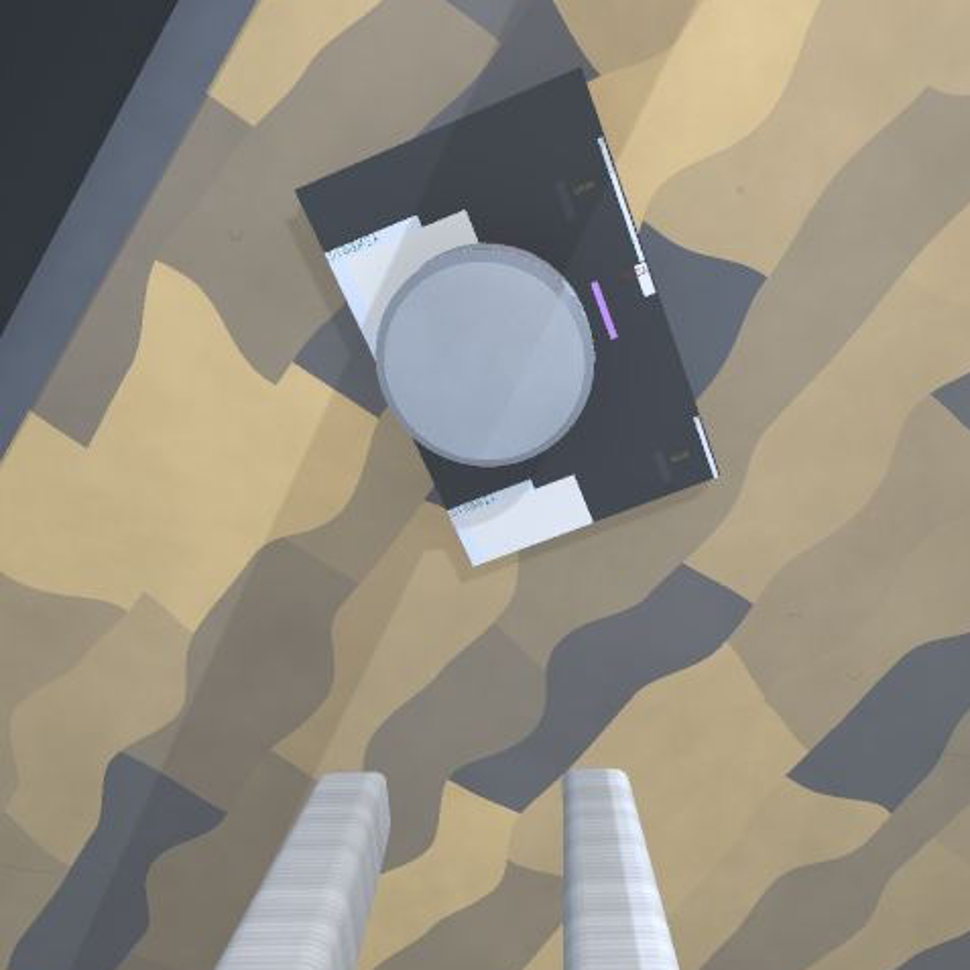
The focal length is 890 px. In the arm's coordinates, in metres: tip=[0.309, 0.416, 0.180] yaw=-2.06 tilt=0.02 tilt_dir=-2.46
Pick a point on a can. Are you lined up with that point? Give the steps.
Can: pixel (485, 354)
Where the gripper would land: (524, 335)
Error right in the picture ≈ -0.015 m
Error up in the picture ≈ -0.007 m
Picture right, in the arm's axes = (cos(yaw), sin(yaw)) = (cos(-2.06), sin(-2.06)) = (-0.470, -0.883)
Picture up, in the arm's axes = (-sin(yaw), cos(yaw)) = (0.883, -0.470)
Move = error right × picture right + error up × picture up = -0.015 × (-0.470, -0.883) + (-0.007) × (0.883, -0.470) = (0.001, 0.017) m
New position = tip + move = (0.309, 0.416) + (0.001, 0.017) = (0.310, 0.433) m
Length of the move = √(0.001² + 0.017²) = 0.017 m
Lined up (within 0.02 m)? 0.017 < 0.02, so yes
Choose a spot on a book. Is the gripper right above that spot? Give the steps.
Book: pixel (576, 224)
Where the gripper would land: (524, 335)
Error right in the picture ≈ 0.022 m
Error up in the picture ≈ 0.037 m
Picture right, in the arm's axes = (cos(yaw), sin(yaw)) = (cos(-2.06), sin(-2.06)) = (-0.470, -0.883)
Picture up, in the arm's axes = (-sin(yaw), cos(yaw)) = (0.883, -0.470)
Move = error right × picture right + error up × picture up = 0.022 × (-0.470, -0.883) + 0.037 × (0.883, -0.470) = (0.022, -0.037) m
New position = tip + move = (0.309, 0.416) + (0.022, -0.037) = (0.331, 0.379) m
Length of the move = √(0.022² + (-0.037)²) = 0.043 m
Lined up (within 0.02 m)? 0.043 ≥ 0.02, so no
